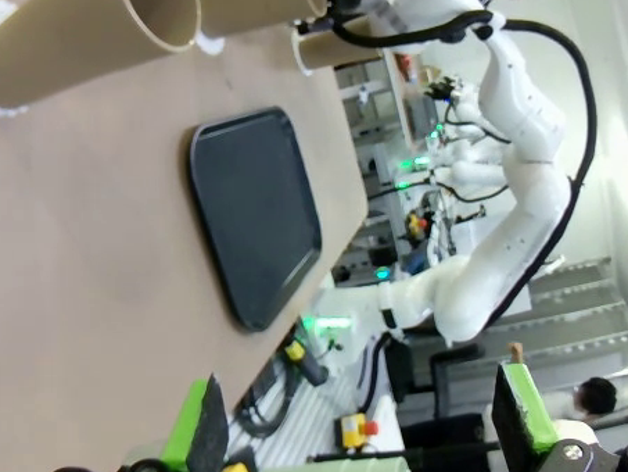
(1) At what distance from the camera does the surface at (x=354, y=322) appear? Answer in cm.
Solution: 114.1 cm
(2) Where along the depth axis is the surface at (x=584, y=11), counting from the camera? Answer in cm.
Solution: 409.4 cm
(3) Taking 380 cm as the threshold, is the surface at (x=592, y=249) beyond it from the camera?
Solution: Yes
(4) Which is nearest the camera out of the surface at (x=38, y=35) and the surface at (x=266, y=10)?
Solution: The surface at (x=38, y=35)
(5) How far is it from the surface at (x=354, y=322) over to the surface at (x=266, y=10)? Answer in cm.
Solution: 74.9 cm
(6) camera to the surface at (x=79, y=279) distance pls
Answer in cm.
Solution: 37.9 cm
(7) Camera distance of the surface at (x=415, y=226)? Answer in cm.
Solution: 269.4 cm
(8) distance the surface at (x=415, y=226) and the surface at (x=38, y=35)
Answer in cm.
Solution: 253.9 cm
